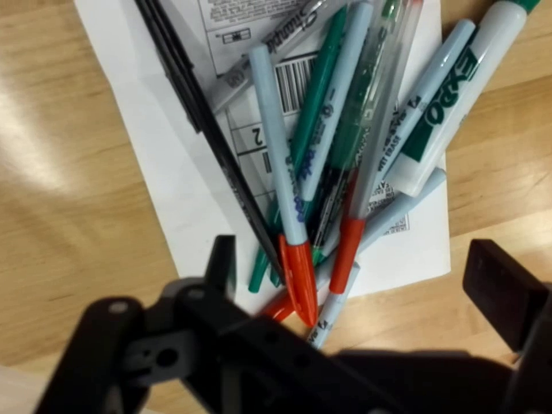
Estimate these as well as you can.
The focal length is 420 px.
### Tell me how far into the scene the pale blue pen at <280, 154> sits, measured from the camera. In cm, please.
Roughly 18.3 centimeters.

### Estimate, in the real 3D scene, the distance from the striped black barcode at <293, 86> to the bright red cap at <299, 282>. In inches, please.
approx 3.8 inches

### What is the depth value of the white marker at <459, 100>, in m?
0.196 meters or so.

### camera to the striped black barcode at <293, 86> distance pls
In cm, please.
I'd say 19.4 centimeters.

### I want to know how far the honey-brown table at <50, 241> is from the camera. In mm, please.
It's roughly 203 millimeters from the lens.

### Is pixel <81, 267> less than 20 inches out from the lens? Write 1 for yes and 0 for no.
1

